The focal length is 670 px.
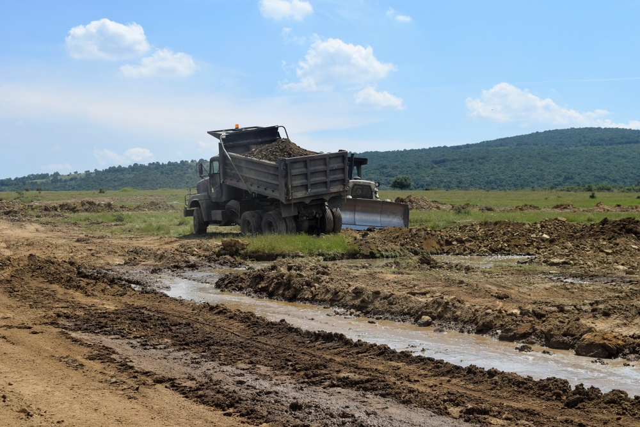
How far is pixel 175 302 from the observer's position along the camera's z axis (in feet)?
34.9

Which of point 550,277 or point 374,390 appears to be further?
point 550,277

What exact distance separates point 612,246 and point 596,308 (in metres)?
7.62

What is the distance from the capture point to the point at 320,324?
9.28 m

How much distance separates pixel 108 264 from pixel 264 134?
7745mm

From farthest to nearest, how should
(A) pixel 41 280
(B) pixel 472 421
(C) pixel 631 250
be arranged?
(C) pixel 631 250 → (A) pixel 41 280 → (B) pixel 472 421

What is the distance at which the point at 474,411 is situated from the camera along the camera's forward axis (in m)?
5.33

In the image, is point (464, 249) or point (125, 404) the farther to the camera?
point (464, 249)

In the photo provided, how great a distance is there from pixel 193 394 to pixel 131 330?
9.29 ft

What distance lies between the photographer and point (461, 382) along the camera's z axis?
244 inches

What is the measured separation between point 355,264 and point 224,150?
724 cm

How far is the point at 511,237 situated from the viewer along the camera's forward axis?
18.6m

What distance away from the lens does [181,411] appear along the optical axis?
5438mm

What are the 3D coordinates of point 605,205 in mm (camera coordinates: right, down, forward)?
(16054, -467, 37406)

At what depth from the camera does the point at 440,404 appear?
5.53m

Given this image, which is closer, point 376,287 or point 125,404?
point 125,404

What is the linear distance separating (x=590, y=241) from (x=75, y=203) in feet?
105

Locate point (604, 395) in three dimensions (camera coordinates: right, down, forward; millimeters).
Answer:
(2437, 1562, 5703)

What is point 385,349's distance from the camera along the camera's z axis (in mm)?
7383

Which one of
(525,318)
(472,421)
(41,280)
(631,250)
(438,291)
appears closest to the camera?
(472,421)

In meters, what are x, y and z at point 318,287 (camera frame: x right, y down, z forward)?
(-0.03, 1.25, 11.33)

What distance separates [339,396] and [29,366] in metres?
3.25

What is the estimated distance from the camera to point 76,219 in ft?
104
